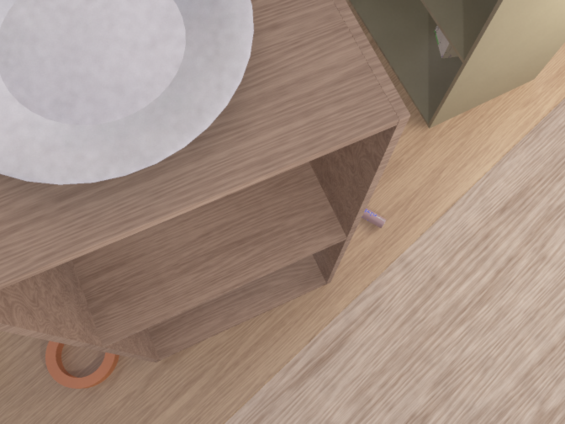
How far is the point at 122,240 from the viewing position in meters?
0.642

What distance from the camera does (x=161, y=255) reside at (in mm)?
637

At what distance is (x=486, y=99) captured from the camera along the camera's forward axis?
103.1cm

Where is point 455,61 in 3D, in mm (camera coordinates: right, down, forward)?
(335, -291, 1062)

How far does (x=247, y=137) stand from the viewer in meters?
0.355

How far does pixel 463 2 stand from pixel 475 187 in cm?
89.1

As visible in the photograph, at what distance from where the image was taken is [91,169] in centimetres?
32.8

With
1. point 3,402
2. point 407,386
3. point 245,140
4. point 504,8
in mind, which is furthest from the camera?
point 407,386

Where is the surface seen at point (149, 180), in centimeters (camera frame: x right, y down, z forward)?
(-8.2, -1.9, 34.5)

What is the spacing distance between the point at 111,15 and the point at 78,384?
2.161 ft

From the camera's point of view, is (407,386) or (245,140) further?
(407,386)

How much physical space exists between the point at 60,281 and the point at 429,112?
0.728 m

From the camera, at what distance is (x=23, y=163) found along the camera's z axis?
329 mm

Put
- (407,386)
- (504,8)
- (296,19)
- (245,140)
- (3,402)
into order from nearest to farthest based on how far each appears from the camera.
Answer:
1. (245,140)
2. (296,19)
3. (504,8)
4. (3,402)
5. (407,386)

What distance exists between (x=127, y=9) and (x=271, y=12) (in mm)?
96

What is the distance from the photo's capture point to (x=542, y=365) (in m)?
1.496

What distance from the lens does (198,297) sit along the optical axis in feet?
2.043

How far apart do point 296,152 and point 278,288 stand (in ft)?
1.962

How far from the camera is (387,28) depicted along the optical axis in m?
1.084

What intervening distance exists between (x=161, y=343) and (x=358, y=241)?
369 mm

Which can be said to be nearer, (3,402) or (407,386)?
(3,402)

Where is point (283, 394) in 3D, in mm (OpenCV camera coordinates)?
(4, 485, 1473)
